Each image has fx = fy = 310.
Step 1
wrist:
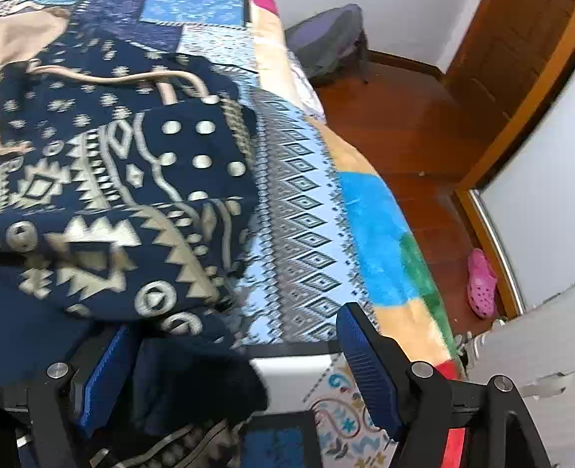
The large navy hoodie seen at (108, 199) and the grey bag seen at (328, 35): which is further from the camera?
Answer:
grey bag
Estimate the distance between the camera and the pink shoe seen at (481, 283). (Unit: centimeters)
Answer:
85.9
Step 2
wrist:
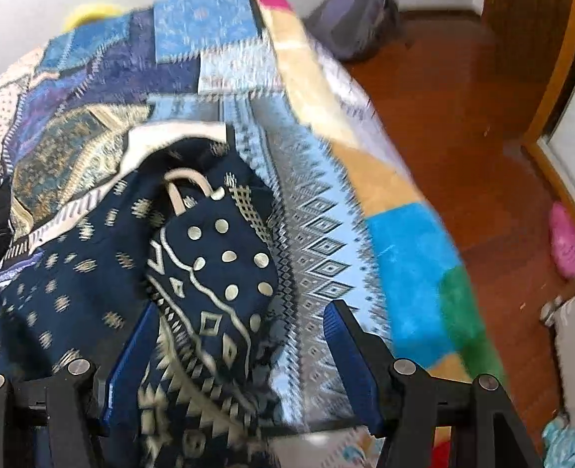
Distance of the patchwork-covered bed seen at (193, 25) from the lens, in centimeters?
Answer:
45.3
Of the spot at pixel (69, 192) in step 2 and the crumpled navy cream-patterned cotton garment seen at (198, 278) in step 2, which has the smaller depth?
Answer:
crumpled navy cream-patterned cotton garment seen at (198, 278) in step 2
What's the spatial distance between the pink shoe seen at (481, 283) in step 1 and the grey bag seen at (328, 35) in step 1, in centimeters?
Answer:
111.2
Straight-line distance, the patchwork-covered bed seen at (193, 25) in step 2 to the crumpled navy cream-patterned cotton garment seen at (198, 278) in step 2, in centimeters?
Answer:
51.9
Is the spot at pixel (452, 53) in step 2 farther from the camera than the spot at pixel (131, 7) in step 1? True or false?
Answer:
true
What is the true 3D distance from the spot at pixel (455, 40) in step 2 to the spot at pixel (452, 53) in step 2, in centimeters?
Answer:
19.4
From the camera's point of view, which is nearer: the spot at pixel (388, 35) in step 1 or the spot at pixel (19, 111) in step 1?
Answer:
spot at pixel (19, 111) in step 1
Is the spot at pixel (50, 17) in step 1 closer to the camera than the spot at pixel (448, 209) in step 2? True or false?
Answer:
true
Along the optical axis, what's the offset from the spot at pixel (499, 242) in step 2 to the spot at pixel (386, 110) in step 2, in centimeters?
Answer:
28.1
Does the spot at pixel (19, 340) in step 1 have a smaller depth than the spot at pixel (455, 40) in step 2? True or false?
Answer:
true
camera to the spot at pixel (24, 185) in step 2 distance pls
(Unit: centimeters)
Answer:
26.0
